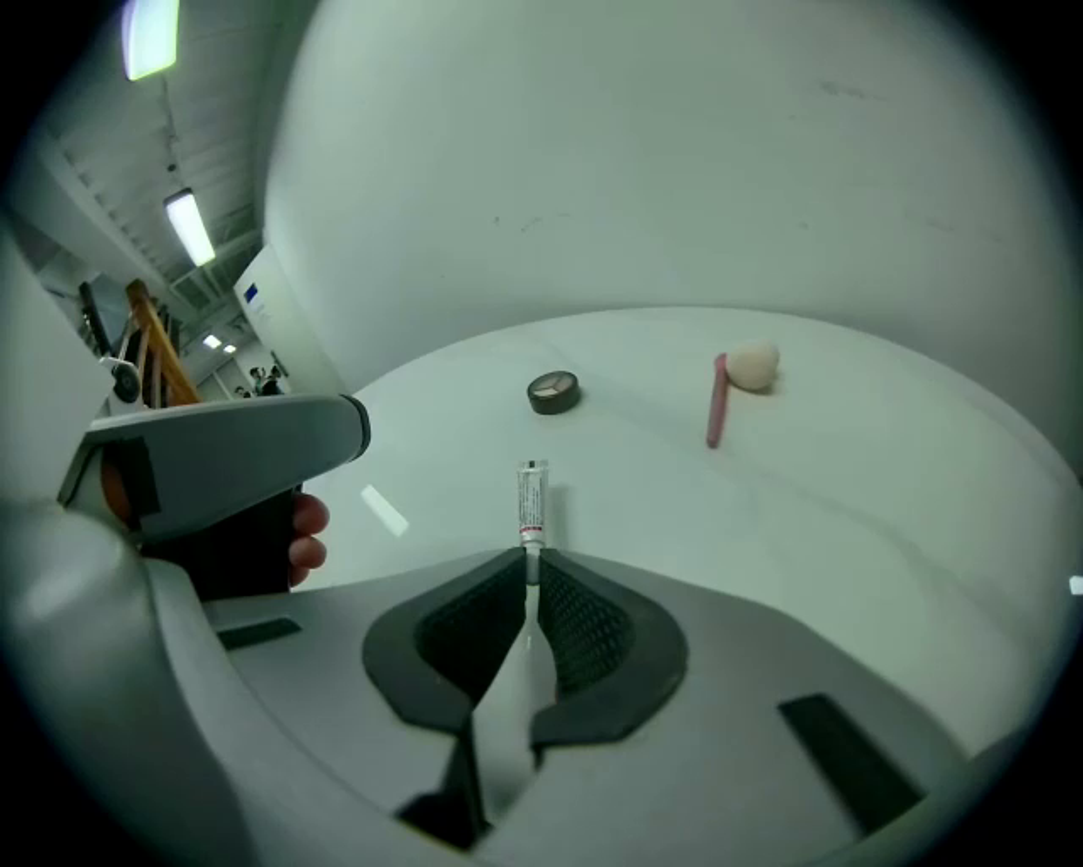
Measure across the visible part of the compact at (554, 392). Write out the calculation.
Physical span ≈ 4.6 cm
Opposite edges: (529, 401), (577, 385)
Span in pixels = √((577 - 529)² + (401 - 385)²) = 51 px
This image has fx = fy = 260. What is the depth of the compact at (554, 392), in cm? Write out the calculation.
Depth = focal length × physical span / span in pixels = 260 × 4.6 / 51 = 23.5 cm
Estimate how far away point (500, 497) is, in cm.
17.6
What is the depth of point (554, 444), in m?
0.20
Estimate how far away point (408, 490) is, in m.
0.21
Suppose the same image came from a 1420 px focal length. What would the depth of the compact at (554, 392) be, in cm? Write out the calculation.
Depth = focal length × physical span / span in pixels = 1420 × 4.6 / 51 = 128.1 cm
